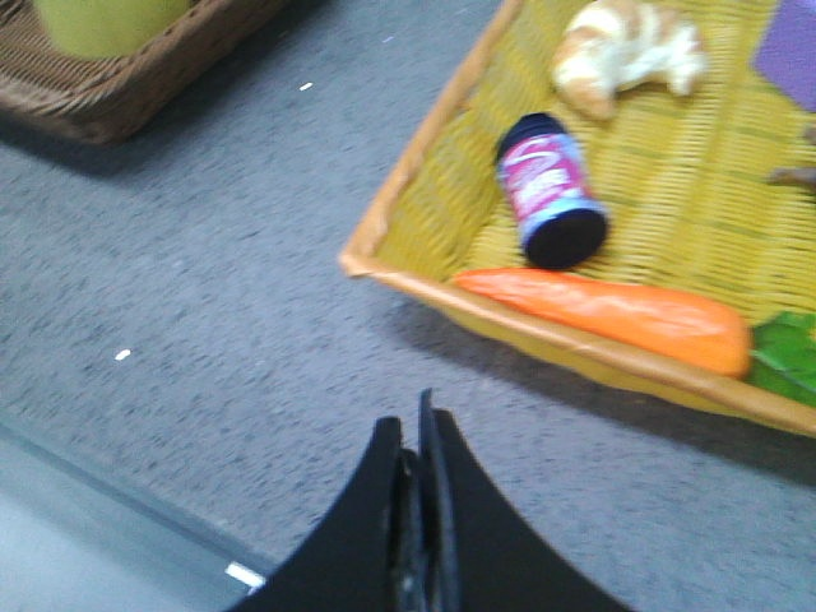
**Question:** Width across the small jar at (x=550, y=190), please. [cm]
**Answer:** Roughly 4.0 centimetres.

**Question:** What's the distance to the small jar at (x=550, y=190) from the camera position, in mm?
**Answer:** 328 millimetres.

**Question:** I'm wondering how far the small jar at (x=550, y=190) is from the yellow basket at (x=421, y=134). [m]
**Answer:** 0.075 metres or so.

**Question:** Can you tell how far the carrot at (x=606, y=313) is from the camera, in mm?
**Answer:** It's roughly 298 millimetres from the lens.

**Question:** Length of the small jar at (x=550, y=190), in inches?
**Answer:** It's 3.5 inches long.

